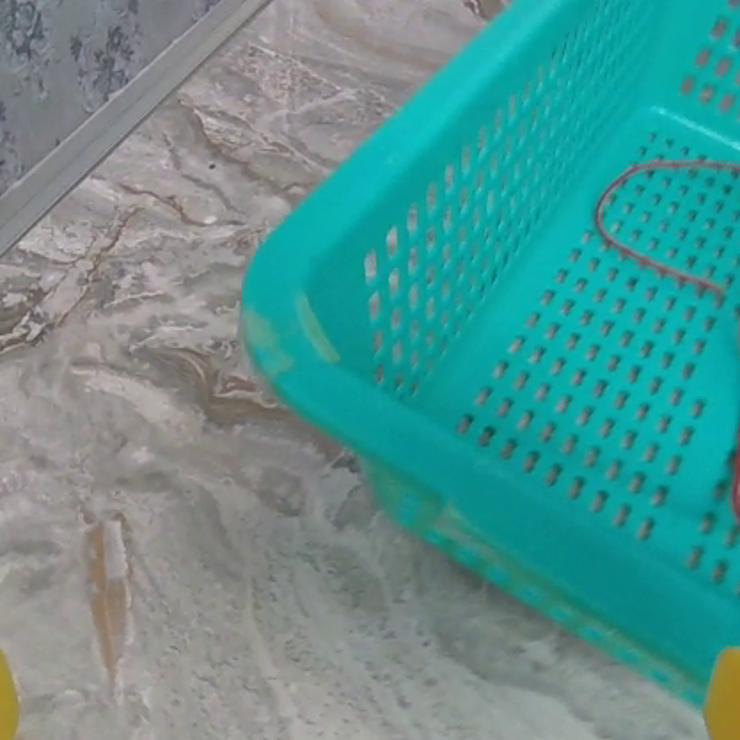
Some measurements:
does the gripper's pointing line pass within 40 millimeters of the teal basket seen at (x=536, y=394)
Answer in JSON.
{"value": false}

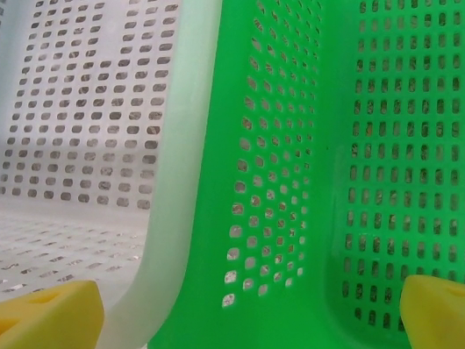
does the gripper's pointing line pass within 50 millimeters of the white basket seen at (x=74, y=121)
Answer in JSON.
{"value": false}

